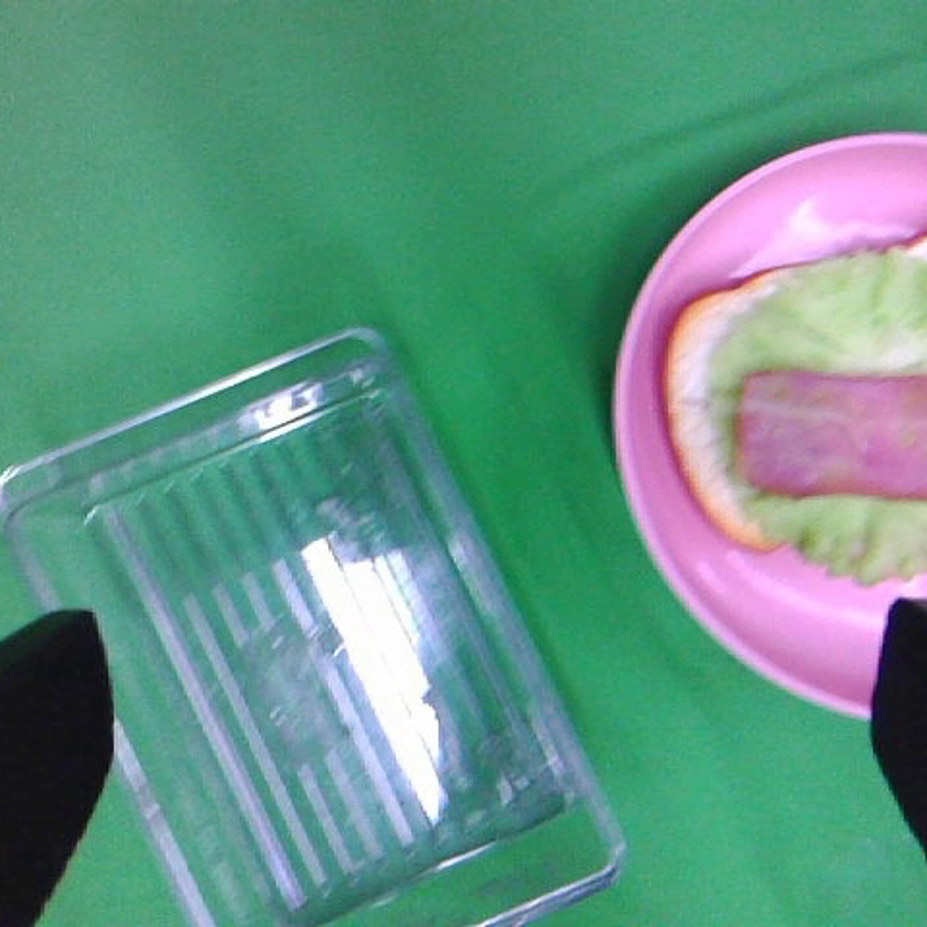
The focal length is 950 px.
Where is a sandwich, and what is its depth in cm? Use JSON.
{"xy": [850, 394], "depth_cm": 32.7}
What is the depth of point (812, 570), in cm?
34.5
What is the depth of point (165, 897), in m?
0.349
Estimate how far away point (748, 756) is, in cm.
35.7
